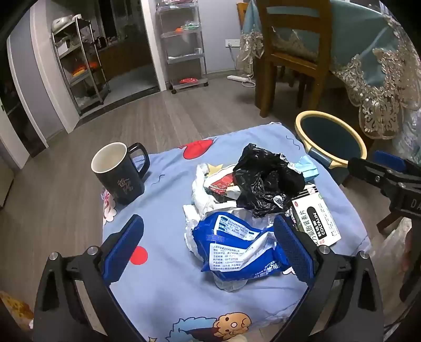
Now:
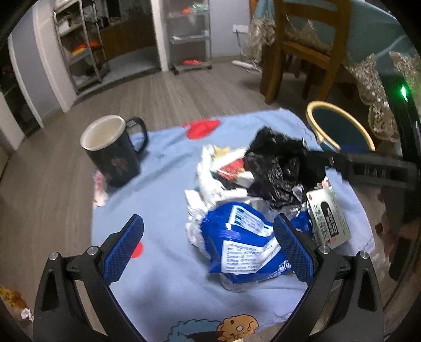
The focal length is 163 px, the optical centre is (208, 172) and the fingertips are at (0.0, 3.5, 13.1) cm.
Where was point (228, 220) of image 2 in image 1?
[214, 226]
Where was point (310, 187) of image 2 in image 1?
[292, 195]
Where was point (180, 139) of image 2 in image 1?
[177, 160]
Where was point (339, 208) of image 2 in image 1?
[327, 212]
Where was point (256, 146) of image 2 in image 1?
[243, 162]
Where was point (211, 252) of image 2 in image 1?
[203, 255]
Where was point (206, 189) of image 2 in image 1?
[200, 203]
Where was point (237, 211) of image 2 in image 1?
[221, 219]
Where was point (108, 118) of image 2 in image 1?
[113, 144]
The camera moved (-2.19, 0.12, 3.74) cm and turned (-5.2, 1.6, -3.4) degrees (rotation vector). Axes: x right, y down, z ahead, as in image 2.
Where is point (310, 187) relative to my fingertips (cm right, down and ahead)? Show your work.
Same point in image 1: (292, 195)
Lens distortion: too large to triangulate
Estimated depth ≈ 20.3 cm
Right of the camera ≈ 15.0 cm
Down from the camera ≈ 2.2 cm
Offset = (right, down, depth) − fingertips = (15.0, 2.2, 20.3) − (0.0, 3.5, 13.1) = (15.0, -1.3, 7.2) cm
Between the fingers? no
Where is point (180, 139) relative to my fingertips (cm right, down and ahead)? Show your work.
Same point in image 1: (177, 160)
Lens distortion: small
Corrected for the turn = (177, 160) rotated by (5.2, -1.6, 3.4) degrees = (173, 143)
Disparity in x = 173 − 180 = -7 px, too small to triangulate
Estimated depth ≈ 33.6 cm
Right of the camera ≈ -6.1 cm
Down from the camera ≈ -6.9 cm
Offset = (right, down, depth) − fingertips = (-6.1, -6.9, 33.6) − (0.0, 3.5, 13.1) = (-6.1, -10.4, 20.5) cm
Between the fingers? no
